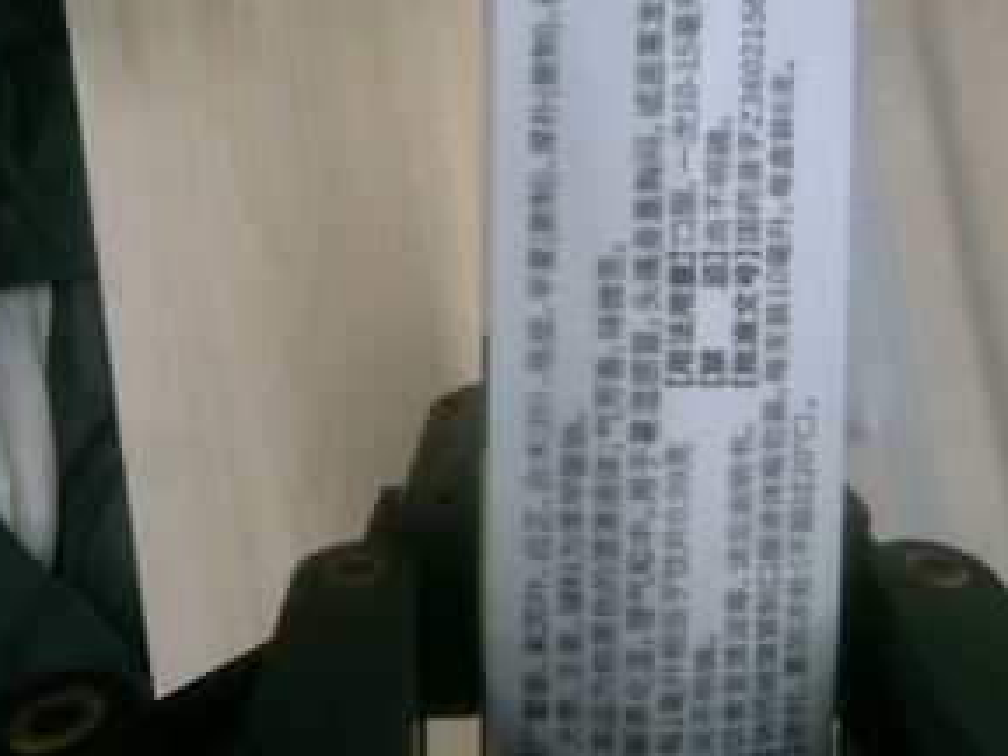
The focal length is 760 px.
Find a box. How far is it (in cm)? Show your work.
Pixel: (673, 236)
Edge pixels: (484, 390), (845, 393)
Apparent size = √((845 - 484)² + (393 - 390)²) = 361 px
Actual size ≈ 3.2 cm
Depth = focal length × actual size / apparent size = 760 × 3.2 / 361 = 6.7 cm
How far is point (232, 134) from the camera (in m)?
0.262
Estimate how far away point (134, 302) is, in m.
0.258
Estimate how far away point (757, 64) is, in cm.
6.4
